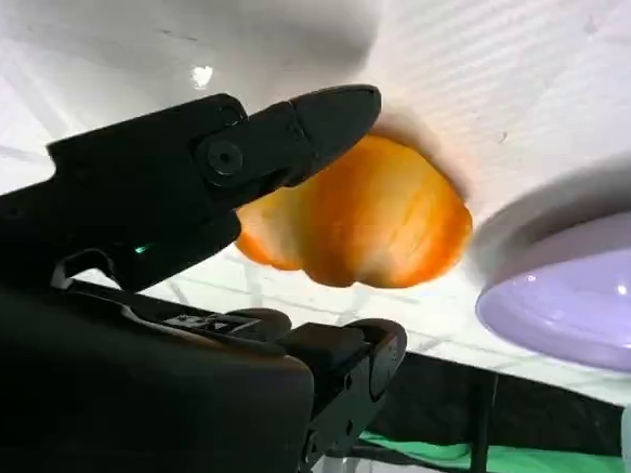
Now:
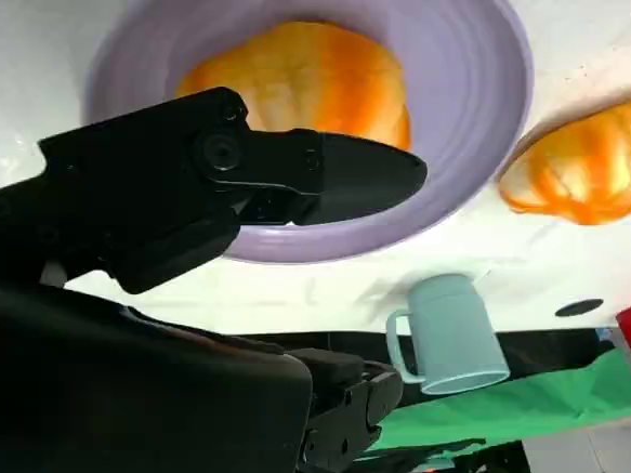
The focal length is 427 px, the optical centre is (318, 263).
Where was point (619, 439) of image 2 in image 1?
out of view
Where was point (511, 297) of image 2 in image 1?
out of view
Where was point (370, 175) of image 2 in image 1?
moved
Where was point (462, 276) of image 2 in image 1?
out of view
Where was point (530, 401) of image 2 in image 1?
out of view
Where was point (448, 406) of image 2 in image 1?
[608, 466]
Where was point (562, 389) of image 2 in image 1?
out of view
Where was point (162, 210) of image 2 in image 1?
on the gripper
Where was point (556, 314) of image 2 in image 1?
out of view
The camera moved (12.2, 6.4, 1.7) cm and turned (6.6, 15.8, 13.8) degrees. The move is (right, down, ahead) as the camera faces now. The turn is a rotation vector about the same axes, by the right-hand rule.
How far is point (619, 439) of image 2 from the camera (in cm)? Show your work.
Match in image 1: out of view, so can't triangulate
Estimated depth ≈ 190.1 cm
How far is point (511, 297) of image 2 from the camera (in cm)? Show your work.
Match in image 1: out of view, so can't triangulate
Estimated depth ≈ 45.6 cm
